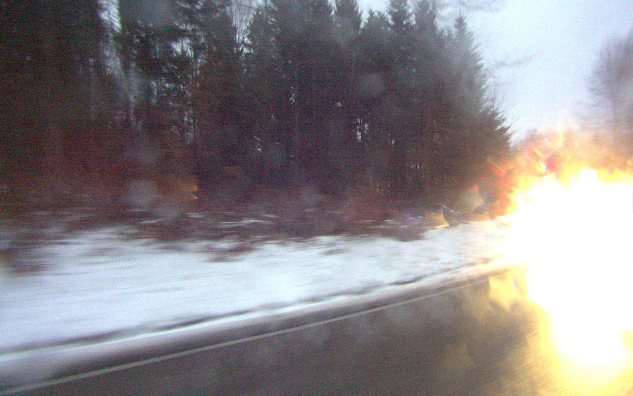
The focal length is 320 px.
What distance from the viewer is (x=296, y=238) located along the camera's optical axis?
11.5 m

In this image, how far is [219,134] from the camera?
20214 millimetres

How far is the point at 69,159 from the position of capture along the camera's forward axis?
20.5m

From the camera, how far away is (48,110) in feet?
47.3

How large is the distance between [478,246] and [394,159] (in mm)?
11532

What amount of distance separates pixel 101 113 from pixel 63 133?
4653 millimetres

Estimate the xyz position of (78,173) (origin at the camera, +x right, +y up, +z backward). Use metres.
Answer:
(-16.80, 1.82, -22.69)

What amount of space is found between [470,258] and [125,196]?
13100 mm

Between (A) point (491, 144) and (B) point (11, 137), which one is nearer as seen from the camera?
(B) point (11, 137)

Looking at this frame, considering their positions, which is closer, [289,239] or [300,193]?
[289,239]

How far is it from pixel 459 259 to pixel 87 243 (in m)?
10.8

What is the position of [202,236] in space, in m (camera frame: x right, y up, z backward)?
(-3.88, -1.16, -10.78)

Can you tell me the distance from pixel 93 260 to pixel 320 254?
5424 mm

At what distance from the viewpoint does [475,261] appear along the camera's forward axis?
10.3 meters

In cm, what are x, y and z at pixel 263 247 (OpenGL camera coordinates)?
(-181, -146, -1059)

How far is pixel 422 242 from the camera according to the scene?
1073 cm

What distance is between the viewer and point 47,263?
5910 mm

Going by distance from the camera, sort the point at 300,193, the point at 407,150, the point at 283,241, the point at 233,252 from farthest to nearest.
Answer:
the point at 407,150
the point at 300,193
the point at 283,241
the point at 233,252

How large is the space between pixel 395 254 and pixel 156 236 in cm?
636

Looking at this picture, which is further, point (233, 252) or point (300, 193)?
point (300, 193)

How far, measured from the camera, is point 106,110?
21.2 meters

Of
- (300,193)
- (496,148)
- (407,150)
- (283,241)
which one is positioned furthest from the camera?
(496,148)

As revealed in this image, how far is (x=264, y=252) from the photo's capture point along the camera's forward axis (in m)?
8.64
